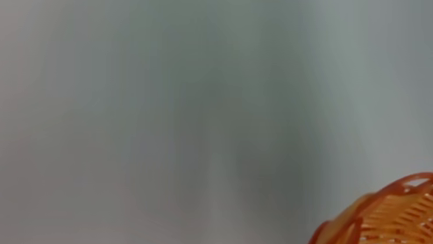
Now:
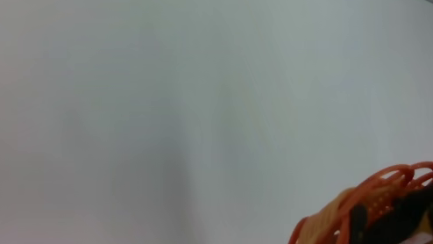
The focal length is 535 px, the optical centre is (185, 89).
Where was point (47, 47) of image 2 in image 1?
[105, 31]
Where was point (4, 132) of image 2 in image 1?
[64, 111]
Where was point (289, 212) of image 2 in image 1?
[330, 205]
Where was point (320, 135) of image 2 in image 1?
[360, 131]
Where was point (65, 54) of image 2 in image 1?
[121, 39]
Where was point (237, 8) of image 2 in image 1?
[284, 1]
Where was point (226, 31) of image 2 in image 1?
[272, 23]
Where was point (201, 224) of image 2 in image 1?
[245, 211]
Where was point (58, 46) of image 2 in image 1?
[114, 31]
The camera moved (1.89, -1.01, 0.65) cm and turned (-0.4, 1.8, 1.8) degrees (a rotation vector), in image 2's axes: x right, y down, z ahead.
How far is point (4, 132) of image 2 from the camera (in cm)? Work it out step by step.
In image 1: (64, 111)
Lens distortion: small
Corrected for the turn = (64, 111) rotated by (0.4, -1.8, -1.8) degrees = (47, 111)
Parallax in x = 47 − 4 = 43 px
Pixels from centre = 47 − 185 = -138 px
Depth = (focal length × move right − pixels from centre × move ahead) / parallax = (535 × 1.89 − (-138) × 0.65) / 43 = (1011.15 − (-89.7)) / 43 = 1100.85 / 43 = 25.6 cm
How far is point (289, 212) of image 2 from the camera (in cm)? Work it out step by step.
In image 1: (330, 205)
Lens distortion: small
Corrected for the turn = (330, 205) rotated by (0.4, -1.8, -1.8) degrees = (315, 196)
Parallax in x = 315 − 289 = 26 px
Pixels from centre = 315 − 185 = 130 px
Depth = (focal length × move right − pixels from centre × move ahead) / parallax = (535 × 1.89 − 130 × 0.65) / 26 = (1011.15 − 84.5) / 26 = 926.65 / 26 = 35.6 cm
